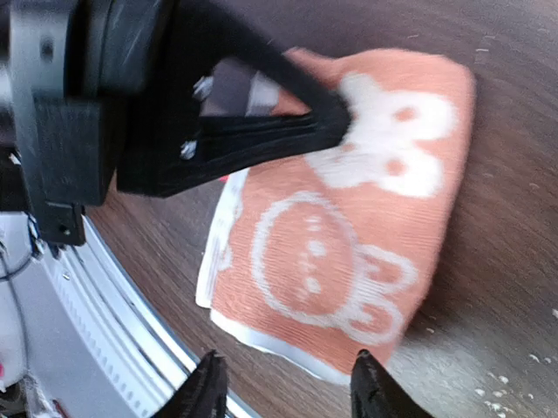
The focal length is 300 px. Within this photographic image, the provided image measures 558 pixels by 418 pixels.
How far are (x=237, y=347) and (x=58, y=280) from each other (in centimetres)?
25.3

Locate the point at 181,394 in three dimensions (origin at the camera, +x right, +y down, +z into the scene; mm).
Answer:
(-27, 49, 64)

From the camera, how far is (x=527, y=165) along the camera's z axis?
0.099m

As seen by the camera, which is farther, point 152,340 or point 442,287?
point 152,340

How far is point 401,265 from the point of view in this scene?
9.9 cm

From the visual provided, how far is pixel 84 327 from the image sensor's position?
24.2cm

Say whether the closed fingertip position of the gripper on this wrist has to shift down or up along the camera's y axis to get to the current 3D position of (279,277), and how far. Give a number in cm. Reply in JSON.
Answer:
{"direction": "up", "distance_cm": 2.7}

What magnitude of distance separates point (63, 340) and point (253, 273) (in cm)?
33.9

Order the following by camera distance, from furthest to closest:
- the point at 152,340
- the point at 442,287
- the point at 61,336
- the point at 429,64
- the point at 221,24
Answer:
the point at 61,336, the point at 152,340, the point at 442,287, the point at 429,64, the point at 221,24

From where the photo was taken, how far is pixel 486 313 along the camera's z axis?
4.19 inches

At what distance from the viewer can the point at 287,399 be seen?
149 mm

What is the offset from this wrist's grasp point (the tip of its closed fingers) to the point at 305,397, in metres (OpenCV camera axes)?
(0.011, 0.054, 0.052)

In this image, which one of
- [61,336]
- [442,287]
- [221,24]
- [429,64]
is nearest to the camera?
[221,24]

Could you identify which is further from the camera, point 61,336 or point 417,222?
point 61,336

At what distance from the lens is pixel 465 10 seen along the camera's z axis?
0.106m

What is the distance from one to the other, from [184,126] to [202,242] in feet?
0.339

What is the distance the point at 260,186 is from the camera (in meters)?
0.121

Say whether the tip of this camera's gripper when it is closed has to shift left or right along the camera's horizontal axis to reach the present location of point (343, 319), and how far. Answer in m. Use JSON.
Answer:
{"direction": "right", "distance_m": 0.020}

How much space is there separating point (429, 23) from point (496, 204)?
93mm

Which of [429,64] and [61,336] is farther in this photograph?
[61,336]

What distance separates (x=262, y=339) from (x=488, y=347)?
105 millimetres

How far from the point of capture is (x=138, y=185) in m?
0.089

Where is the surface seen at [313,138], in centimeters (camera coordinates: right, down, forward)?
(1.2, -2.6, 11.2)

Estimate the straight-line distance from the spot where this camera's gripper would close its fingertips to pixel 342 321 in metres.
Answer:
0.026

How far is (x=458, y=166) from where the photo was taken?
0.096m

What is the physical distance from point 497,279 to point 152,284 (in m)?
0.211

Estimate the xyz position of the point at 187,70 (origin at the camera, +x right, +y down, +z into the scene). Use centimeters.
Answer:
(-2.6, -3.6, 7.0)
